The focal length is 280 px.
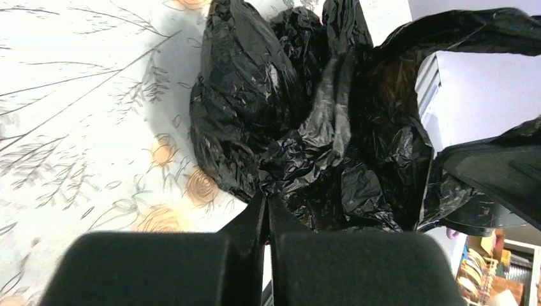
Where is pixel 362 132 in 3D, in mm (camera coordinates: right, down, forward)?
(62, -16, 186)

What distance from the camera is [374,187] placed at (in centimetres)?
17.4

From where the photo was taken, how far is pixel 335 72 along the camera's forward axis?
15.9 cm

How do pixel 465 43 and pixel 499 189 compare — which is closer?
pixel 465 43

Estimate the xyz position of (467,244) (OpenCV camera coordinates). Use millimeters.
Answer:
(2071, 936, 2864)

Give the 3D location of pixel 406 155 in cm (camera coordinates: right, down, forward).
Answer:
(8.2, 0.0, 16.6)

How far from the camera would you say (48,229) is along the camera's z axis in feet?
0.447

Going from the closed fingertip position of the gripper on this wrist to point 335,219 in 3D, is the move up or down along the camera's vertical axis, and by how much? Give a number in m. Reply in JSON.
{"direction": "down", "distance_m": 0.021}

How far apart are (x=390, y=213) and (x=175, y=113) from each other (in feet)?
0.502

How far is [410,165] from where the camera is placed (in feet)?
0.543

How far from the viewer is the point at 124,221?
6.32 inches

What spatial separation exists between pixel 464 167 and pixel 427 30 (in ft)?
0.283

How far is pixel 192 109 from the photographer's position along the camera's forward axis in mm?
156

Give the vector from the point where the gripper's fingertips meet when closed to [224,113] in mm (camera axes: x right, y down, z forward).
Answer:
(-23, -41, -7)

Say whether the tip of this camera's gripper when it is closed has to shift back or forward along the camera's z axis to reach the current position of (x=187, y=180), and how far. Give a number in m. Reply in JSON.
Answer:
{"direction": "forward", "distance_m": 0.038}

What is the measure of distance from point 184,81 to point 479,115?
63.3 cm

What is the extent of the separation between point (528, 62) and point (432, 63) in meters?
0.145

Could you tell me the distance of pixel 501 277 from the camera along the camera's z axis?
313.6cm

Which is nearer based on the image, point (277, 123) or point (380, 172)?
point (277, 123)

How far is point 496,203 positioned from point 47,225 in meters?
0.358

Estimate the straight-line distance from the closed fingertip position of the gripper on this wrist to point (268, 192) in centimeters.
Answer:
1.6

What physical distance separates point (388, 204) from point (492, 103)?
0.538 m

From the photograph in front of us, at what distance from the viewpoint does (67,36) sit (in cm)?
13.8

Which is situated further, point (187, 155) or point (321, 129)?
point (187, 155)

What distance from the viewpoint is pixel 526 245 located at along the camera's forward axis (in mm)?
3305
